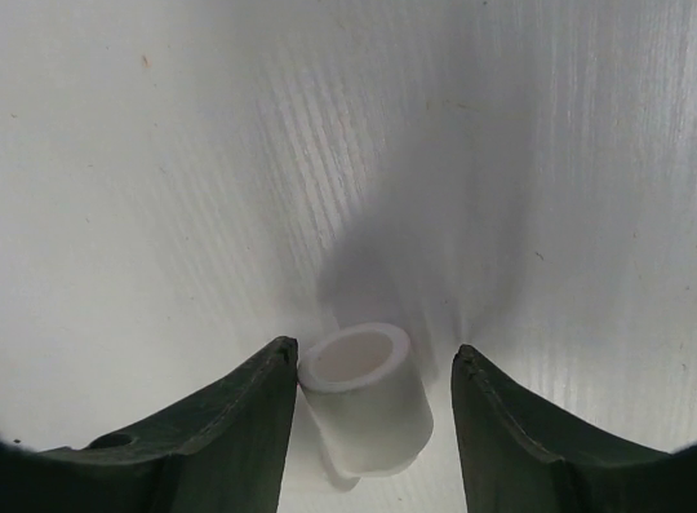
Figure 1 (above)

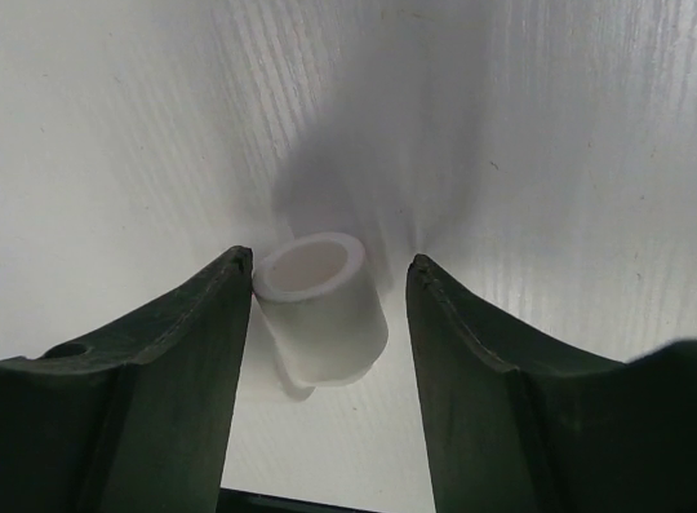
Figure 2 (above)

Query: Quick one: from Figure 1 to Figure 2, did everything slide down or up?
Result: up
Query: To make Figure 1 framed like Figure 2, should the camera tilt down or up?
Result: down
